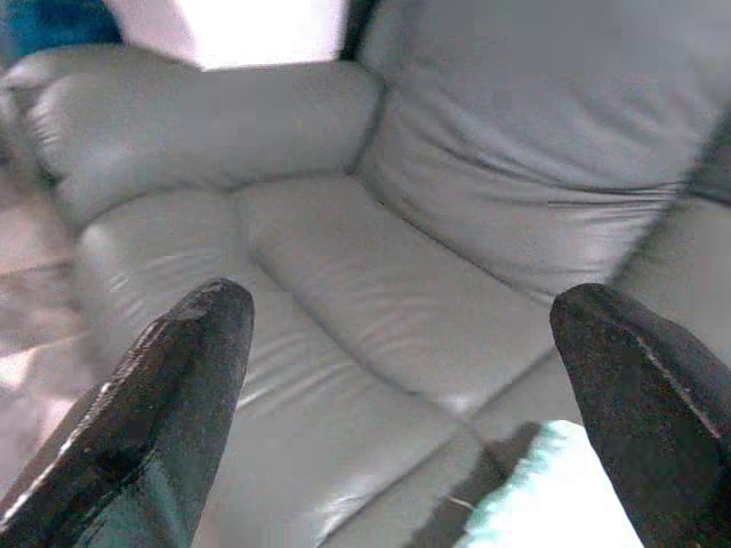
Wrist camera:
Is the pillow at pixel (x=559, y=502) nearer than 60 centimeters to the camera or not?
Yep.
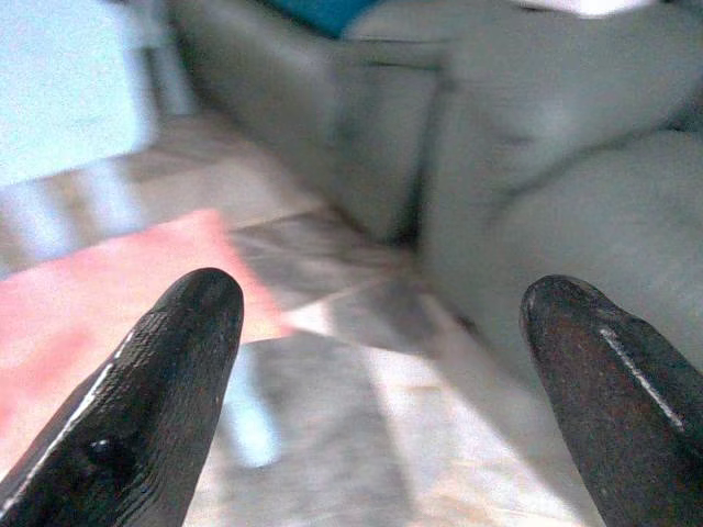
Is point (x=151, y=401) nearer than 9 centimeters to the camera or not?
Yep.
